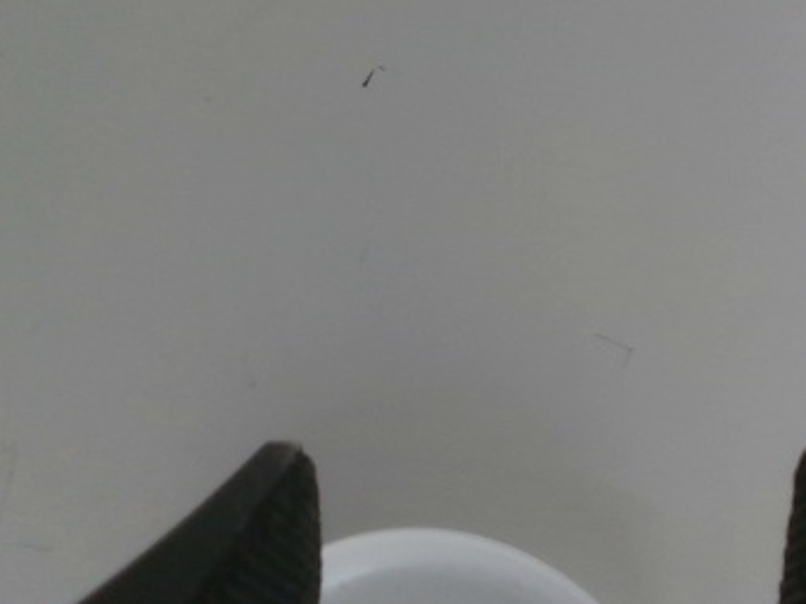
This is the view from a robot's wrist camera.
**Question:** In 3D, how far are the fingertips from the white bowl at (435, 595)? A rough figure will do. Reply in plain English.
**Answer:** Straight-line range from the fingertips to the white bowl at (435, 595): 10 in.

